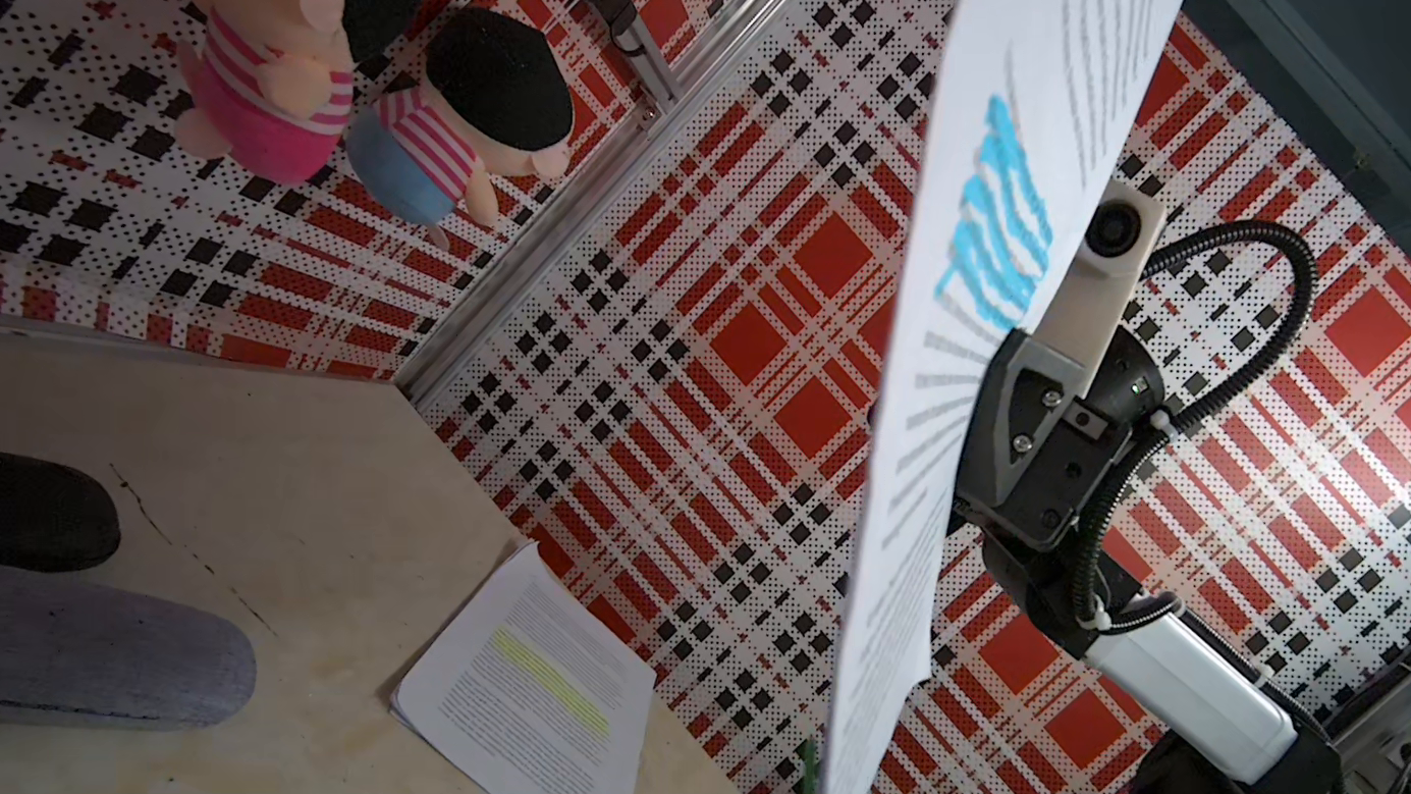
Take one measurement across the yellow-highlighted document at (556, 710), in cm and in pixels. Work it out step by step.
Real size ≈ 21.5 cm
Opposite edges: (453, 620), (635, 778)
Apparent size = √((635 − 453)² + (778 − 620)²) = 241 px
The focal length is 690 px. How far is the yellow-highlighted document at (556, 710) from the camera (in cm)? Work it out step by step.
Distance = focal length × real size / apparent size = 690 × 21.5 / 241 = 61.6 cm
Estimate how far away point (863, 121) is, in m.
0.809
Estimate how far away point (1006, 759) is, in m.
0.825
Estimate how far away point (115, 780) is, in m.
0.331
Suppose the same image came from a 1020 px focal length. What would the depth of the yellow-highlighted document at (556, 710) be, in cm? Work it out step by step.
Distance = focal length × real size / apparent size = 1020 × 21.5 / 241 = 91.0 cm
